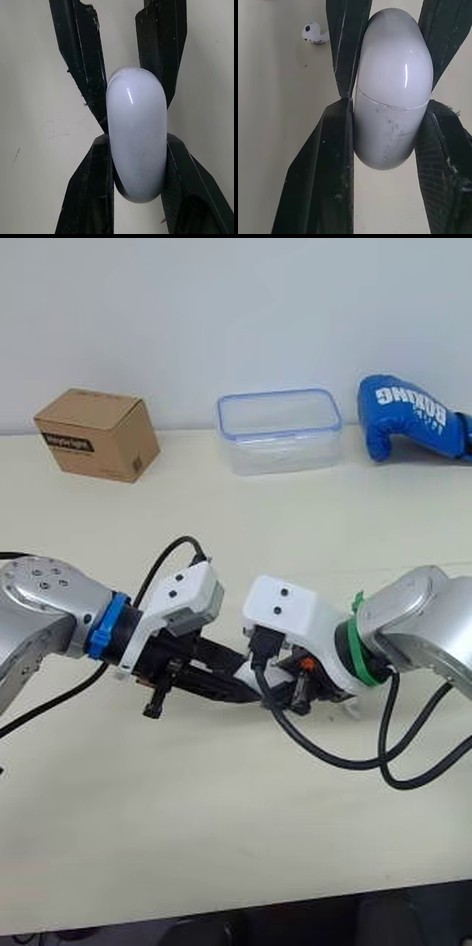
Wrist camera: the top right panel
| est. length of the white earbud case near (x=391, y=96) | 5.0 centimeters |
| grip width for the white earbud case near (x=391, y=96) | 1.9 centimeters |
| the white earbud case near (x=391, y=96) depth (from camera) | 6.9 centimeters |
